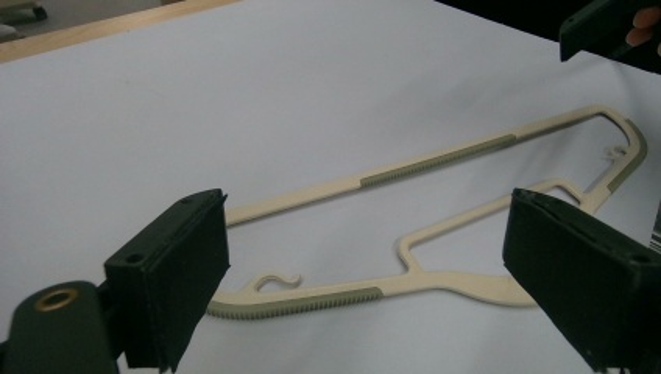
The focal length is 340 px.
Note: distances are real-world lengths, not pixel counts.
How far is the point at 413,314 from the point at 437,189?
0.098 m

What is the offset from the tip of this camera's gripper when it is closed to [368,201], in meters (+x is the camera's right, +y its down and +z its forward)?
(0.016, 0.002, 0.117)

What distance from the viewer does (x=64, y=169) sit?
0.229m

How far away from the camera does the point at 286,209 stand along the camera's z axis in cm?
22.1

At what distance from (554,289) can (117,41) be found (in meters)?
0.430

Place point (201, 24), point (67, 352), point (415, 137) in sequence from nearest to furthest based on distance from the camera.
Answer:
1. point (67, 352)
2. point (415, 137)
3. point (201, 24)

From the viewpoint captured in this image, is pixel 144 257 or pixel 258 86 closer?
pixel 144 257

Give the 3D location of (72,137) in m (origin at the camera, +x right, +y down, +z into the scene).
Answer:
(-0.193, -0.037, 0.250)

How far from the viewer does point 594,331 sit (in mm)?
67

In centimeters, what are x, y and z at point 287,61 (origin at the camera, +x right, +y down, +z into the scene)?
(-4.5, -13.1, 35.3)

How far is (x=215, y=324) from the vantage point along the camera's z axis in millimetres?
167

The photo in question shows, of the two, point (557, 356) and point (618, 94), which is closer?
point (557, 356)

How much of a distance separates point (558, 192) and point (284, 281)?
0.695 ft

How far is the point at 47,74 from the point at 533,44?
1.768 feet

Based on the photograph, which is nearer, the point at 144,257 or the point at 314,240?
the point at 144,257

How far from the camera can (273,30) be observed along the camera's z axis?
1.310 ft

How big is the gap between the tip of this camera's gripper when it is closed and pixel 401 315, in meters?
0.093

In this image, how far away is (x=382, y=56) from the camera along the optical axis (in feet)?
1.236

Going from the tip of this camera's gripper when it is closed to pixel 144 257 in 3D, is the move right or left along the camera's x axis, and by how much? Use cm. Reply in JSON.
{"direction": "left", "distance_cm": 4.5}

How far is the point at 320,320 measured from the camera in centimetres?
17.3

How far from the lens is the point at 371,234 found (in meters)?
0.213

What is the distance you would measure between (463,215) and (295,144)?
0.440 ft

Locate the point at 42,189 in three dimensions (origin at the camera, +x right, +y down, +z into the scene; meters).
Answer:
(-0.186, 0.001, 0.216)

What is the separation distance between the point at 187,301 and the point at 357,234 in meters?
0.145

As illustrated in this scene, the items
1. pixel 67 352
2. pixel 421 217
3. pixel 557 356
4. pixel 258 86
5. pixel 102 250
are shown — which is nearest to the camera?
pixel 67 352

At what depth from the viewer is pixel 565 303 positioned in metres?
0.074

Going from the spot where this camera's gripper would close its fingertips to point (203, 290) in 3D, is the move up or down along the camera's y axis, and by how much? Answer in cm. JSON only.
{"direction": "down", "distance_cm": 1.8}
